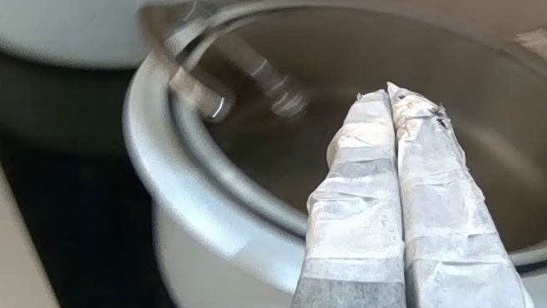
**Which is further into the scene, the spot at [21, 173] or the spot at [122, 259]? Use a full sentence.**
Between the spot at [21, 173] and the spot at [122, 259], the one lying at greater depth is the spot at [21, 173].

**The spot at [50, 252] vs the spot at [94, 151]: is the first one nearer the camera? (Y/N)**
Y

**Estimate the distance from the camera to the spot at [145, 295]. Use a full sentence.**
The spot at [145, 295] has a depth from the camera of 34.5 cm.

